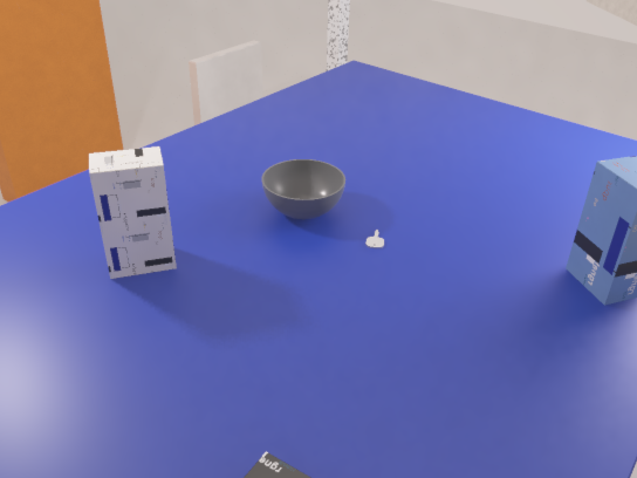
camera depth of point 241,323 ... 0.84m.
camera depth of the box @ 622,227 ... 0.82m.
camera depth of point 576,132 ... 1.36m.
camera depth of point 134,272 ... 0.92m.
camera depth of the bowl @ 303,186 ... 1.11m.
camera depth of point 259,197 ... 1.11m.
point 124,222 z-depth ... 0.87m.
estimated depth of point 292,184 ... 1.10m.
